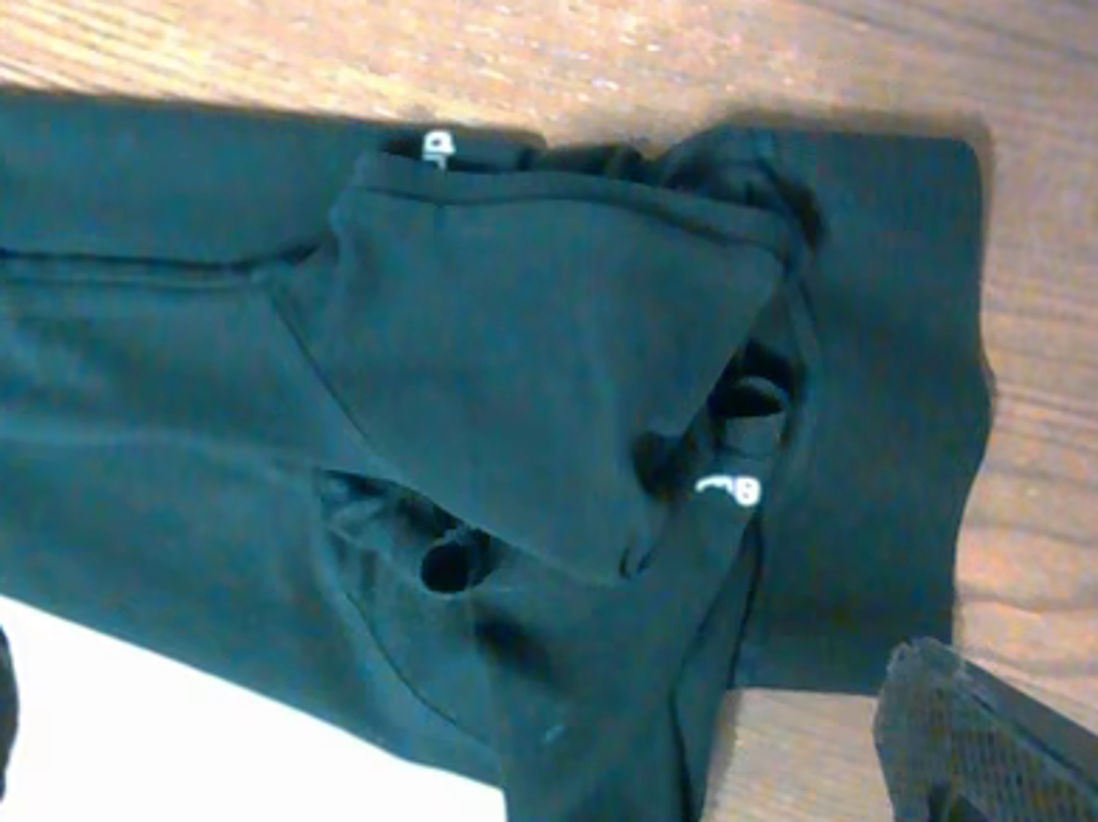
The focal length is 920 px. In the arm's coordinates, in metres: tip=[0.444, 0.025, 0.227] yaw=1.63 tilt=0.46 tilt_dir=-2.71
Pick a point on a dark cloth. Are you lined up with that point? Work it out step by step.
Dark cloth: pixel (477, 434)
Where the gripper would land: (556, 490)
Offset right in the image ≈ -0.026 m
Offset up in the image ≈ 0.016 m
Image right, in the arm's axes = (cos(yaw), sin(yaw)) = (cos(1.63), sin(1.63)) = (-0.059, 0.998)
Image up, in the arm's axes = (-sin(yaw), cos(yaw)) = (-0.998, -0.059)
Move = offset right × image right + offset up × image up = -0.026 × (-0.059, 0.998) + 0.016 × (-0.998, -0.059) = (-0.014, -0.027) m
Goal = tip + move = (0.444, 0.025) + (-0.014, -0.027) = (0.430, -0.002) m
Distance to move = √((-0.014)² + (-0.027)²) = 0.030 m
Lined up (within 0.02 m)? 0.030 ≥ 0.02, so no
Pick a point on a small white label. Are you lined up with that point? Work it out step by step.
Small white label: pixel (741, 485)
Where the gripper would land: (556, 490)
Offset right in the image ≈ 0.056 m
Offset up in the image ≈ 0.000 m
Image right, in the arm's axes = (cos(yaw), sin(yaw)) = (cos(1.63), sin(1.63)) = (-0.059, 0.998)
Image up, in the arm's axes = (-sin(yaw), cos(yaw)) = (-0.998, -0.059)
Move = offset right × image right + offset up × image up = 0.056 × (-0.059, 0.998) + 0.000 × (-0.998, -0.059) = (-0.003, 0.056) m
Goal = tip + move = (0.444, 0.025) + (-0.003, 0.056) = (0.441, 0.081) m
Distance to move = √((-0.003)² + 0.056²) = 0.056 m
Lined up (within 0.02 m)? 0.056 ≥ 0.02, so no
